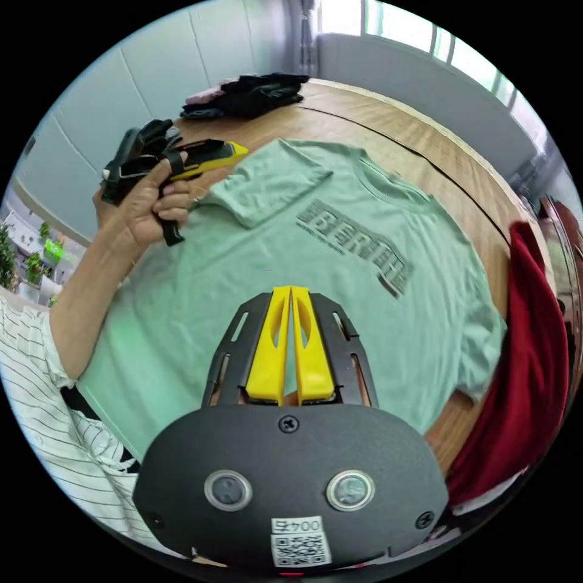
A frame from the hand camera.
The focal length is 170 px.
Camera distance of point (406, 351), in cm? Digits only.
27.1
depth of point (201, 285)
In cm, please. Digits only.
30.3
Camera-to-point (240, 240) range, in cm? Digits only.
32.5
